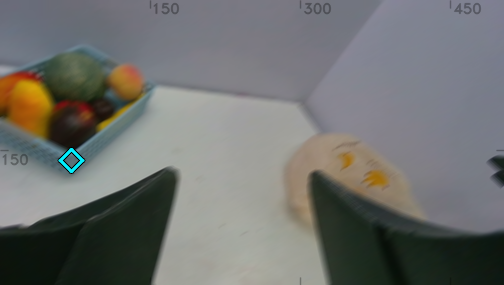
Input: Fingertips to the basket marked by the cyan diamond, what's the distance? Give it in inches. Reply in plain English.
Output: The gap between the jaw tips and the basket marked by the cyan diamond is about 17.1 in.
